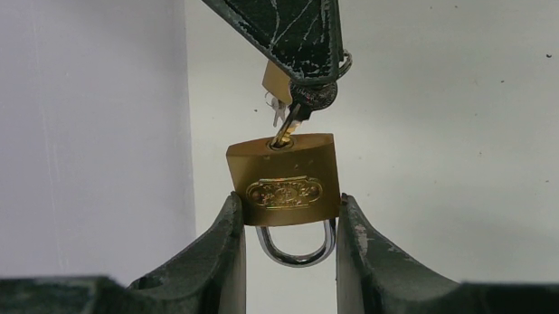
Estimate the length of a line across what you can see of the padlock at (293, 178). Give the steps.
Actual size ≈ 3.6 cm
Endpoints: (233, 186), (336, 174)
Size in the image = √((336 − 233)² + (186 − 174)²) = 104 px
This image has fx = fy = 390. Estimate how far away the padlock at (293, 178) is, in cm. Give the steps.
Depth = focal length × actual size / size in the image = 390 × 3.6 / 104 = 13.5 cm
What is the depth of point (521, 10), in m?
0.312
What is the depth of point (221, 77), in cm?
65.3
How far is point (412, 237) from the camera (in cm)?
41.2
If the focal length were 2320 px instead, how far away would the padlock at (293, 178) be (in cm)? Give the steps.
Depth = focal length × actual size / size in the image = 2320 × 3.6 / 104 = 80.3 cm
